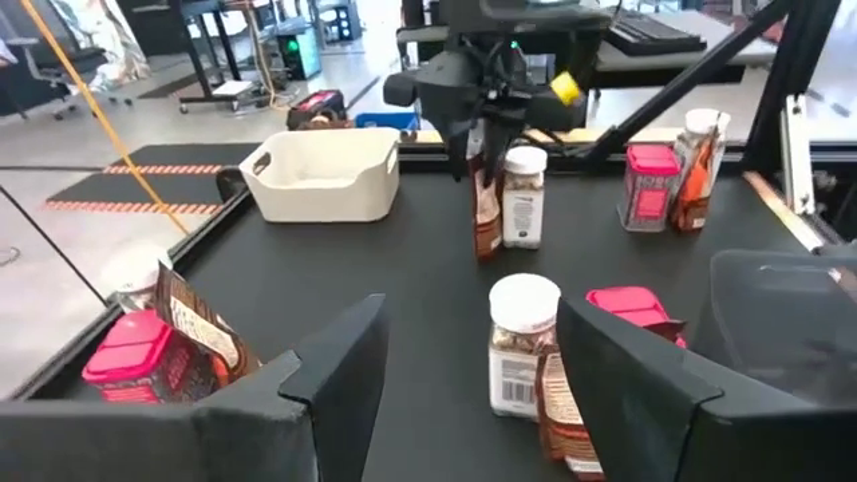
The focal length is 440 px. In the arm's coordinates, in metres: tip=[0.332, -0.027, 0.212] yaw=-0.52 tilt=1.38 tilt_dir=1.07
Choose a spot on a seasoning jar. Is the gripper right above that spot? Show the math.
Seasoning jar: pixel (525, 293)
Going straight down, the gripper lands: below the picture
Offset right in the picture ≈ 0.043 m
Offset up in the picture ≈ 0.140 m
Picture right, in the arm's axes = (cos(yaw), sin(yaw)) = (cos(-0.52), sin(-0.52)) = (0.868, -0.497)
Picture up, in the arm's axes = (-sin(yaw), cos(yaw)) = (0.497, 0.868)
Move = offset right * picture right + offset up * picture up = 0.043 * (0.868, -0.497) + 0.140 * (0.497, 0.868) = (0.107, 0.100) m
Target = tip + move = (0.332, -0.027) + (0.107, 0.100) = (0.439, 0.073) m
Distance to move = sqrt(0.107^2 + 0.100^2) = 0.146 m
Lined up (within 0.02 m)? 0.146 >= 0.02, so no
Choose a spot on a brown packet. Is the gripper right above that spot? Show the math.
Brown packet: pixel (185, 313)
Going straight down, the gripper lands: below the picture
Offset right in the picture ≈ -0.198 m
Offset up in the picture ≈ 0.156 m
Picture right, in the arm's axes = (cos(yaw), sin(yaw)) = (cos(-0.52), sin(-0.52)) = (0.868, -0.497)
Picture up, in the arm's axes = (-sin(yaw), cos(yaw)) = (0.497, 0.868)
Move = offset right * picture right + offset up * picture up = -0.198 * (0.868, -0.497) + 0.156 * (0.497, 0.868) = (-0.094, 0.234) m
Target = tip + move = (0.332, -0.027) + (-0.094, 0.234) = (0.238, 0.207) m
Distance to move = sqrt((-0.094)^2 + 0.234^2) = 0.252 m
Lined up (within 0.02 m)? 0.252 >= 0.02, so no
